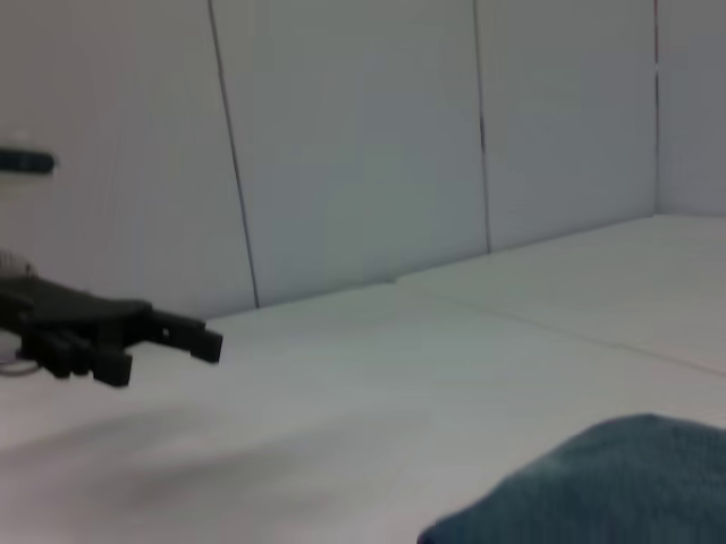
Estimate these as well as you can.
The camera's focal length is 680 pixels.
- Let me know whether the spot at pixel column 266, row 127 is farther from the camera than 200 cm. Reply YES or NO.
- NO
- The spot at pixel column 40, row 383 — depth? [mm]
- ~697 mm
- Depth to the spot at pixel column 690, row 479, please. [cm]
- ~32.7 cm
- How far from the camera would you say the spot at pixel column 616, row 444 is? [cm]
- ~36.0 cm
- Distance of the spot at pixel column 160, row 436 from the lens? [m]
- ~0.540 m
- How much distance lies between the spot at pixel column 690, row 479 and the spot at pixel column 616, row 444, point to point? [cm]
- ~4.1 cm
